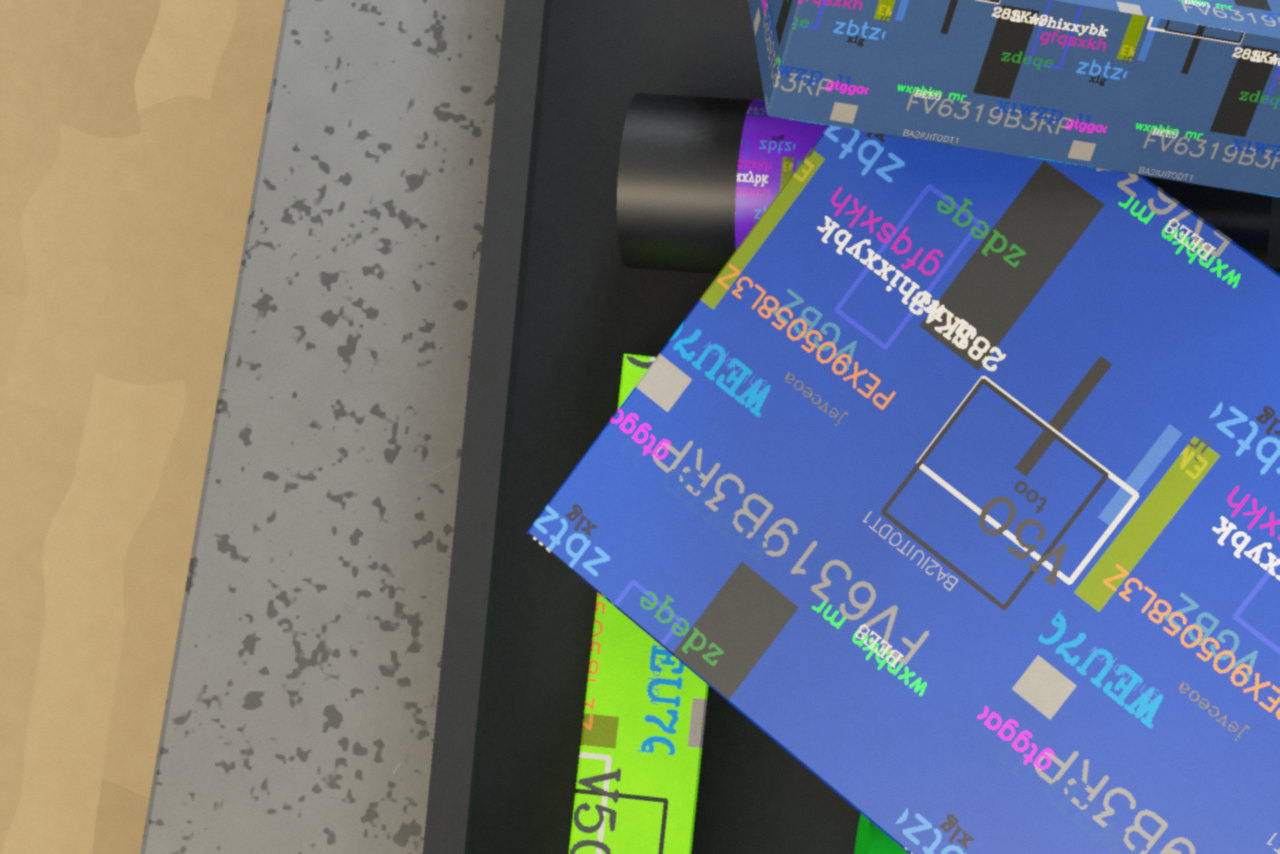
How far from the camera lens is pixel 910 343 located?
91.6cm

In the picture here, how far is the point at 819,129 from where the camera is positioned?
0.99 meters

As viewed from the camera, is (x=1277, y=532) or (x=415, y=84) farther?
(x=415, y=84)

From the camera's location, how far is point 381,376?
1051 mm

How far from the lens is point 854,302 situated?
923mm

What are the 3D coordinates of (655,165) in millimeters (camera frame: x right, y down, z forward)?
(5, -87, 989)

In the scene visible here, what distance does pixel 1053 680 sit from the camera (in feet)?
2.93

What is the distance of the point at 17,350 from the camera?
1.95 meters

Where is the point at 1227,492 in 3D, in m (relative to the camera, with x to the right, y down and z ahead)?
(0.174, 0.019, 0.881)

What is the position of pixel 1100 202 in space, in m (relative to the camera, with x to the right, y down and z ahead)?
(0.140, -0.068, 0.901)

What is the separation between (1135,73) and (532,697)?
0.32 meters

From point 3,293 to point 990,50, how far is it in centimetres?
122.0

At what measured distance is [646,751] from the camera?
3.225ft

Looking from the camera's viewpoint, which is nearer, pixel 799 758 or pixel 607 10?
pixel 799 758

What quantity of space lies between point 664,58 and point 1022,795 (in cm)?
32.0

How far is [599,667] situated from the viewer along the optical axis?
3.240ft

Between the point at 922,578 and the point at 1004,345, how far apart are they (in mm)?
75

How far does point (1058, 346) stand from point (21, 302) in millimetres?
1179

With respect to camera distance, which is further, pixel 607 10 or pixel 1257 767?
pixel 607 10

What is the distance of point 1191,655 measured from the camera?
879mm

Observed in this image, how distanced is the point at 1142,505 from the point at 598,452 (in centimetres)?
17.4
